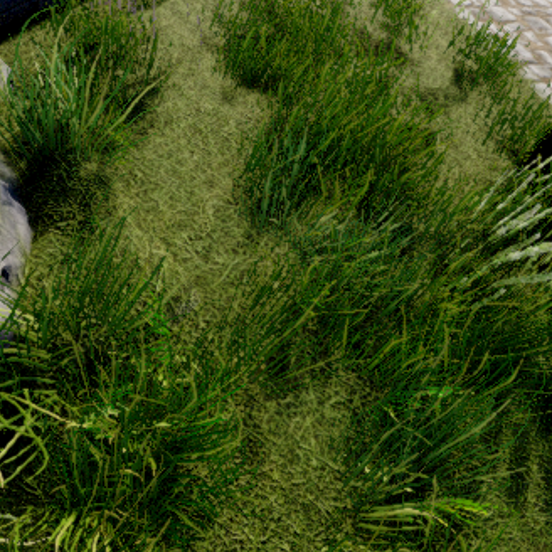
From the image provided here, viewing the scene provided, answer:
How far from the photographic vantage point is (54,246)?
2.75m

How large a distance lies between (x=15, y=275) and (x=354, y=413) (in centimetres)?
186

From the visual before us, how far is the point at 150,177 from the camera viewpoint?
3.39 meters

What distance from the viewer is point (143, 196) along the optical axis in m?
3.28

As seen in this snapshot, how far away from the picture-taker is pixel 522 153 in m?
4.92

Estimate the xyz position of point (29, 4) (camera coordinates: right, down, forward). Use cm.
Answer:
(-233, -257, 482)

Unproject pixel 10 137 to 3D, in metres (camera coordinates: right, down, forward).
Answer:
(-1.59, -0.84, 3.05)

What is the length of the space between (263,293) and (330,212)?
0.94m

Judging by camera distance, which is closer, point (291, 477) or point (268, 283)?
point (291, 477)

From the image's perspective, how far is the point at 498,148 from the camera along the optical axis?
15.5ft

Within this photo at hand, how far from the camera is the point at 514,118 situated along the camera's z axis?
15.4 feet

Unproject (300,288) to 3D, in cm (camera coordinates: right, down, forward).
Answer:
(13, 7, 326)

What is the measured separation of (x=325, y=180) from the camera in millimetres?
3729

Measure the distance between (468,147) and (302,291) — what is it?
2.46 meters

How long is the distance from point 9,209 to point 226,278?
123cm

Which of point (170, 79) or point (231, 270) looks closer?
point (231, 270)

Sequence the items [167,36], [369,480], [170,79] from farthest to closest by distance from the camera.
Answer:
[167,36]
[170,79]
[369,480]

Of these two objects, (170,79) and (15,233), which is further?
(170,79)

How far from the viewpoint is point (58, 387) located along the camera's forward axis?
2.25m

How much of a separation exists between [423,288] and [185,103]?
2.15 m

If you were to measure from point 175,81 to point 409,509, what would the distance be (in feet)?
10.8

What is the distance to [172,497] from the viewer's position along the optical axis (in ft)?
7.16

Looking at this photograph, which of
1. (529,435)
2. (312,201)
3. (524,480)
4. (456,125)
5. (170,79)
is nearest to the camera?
(524,480)
